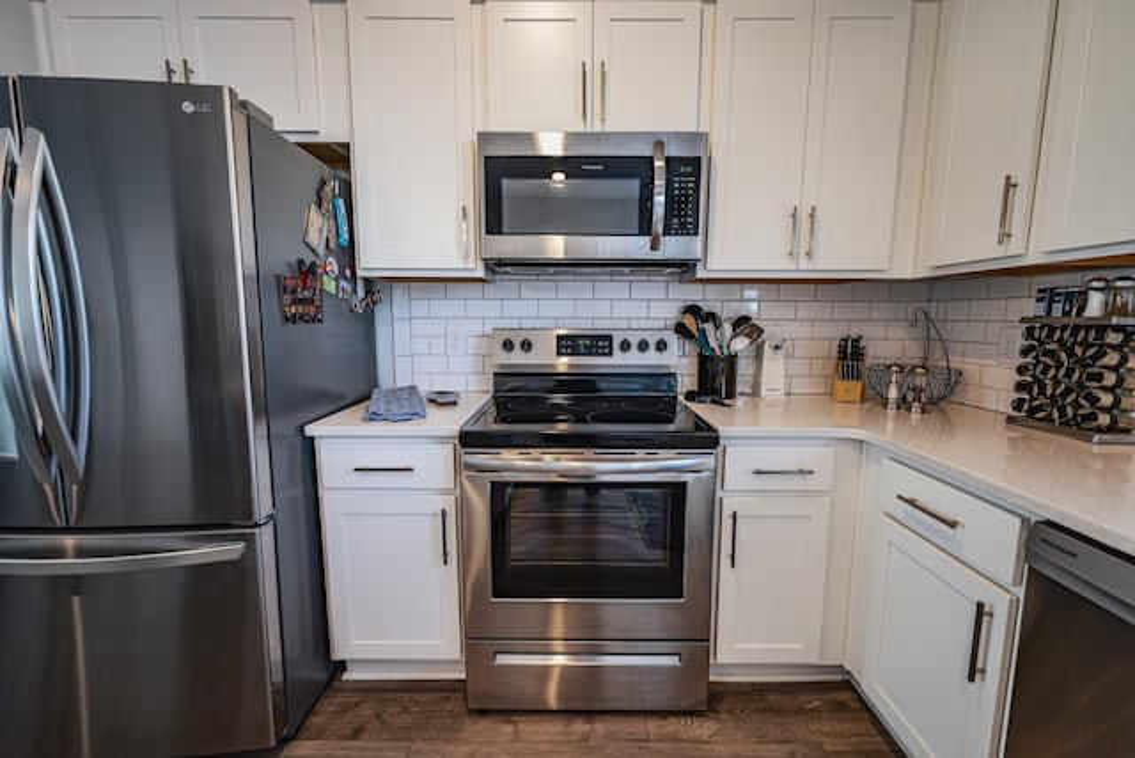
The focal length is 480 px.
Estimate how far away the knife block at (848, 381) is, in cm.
194.4
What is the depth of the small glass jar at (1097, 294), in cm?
127.4
